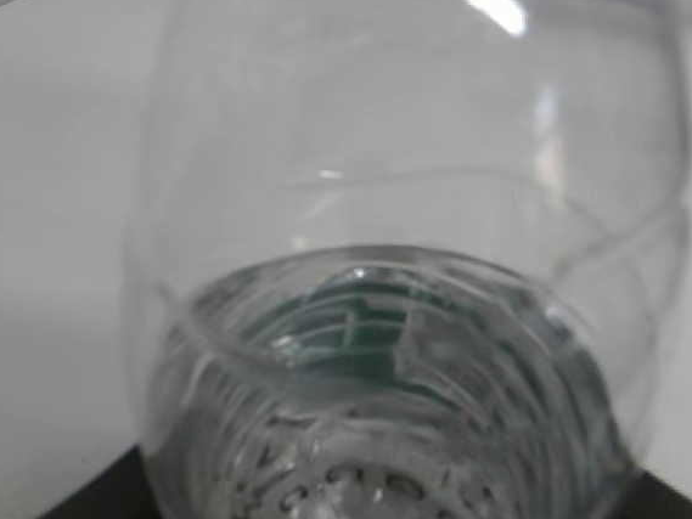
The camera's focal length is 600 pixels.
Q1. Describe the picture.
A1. A blurry close-up shows a clear, rounded container with a ringed, reflective lower part and a dark green patch, against a pale grey background, with dark shapes at the bottom corners.

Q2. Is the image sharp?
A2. No, the image is blurry and soft.

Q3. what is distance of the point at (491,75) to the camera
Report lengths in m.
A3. 0.378 m

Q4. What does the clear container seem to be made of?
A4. It seems to be made of clear glass or plastic.

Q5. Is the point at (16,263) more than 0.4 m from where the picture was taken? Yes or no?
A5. no

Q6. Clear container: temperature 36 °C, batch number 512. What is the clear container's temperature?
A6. The clear container's temperature is 36 °C.

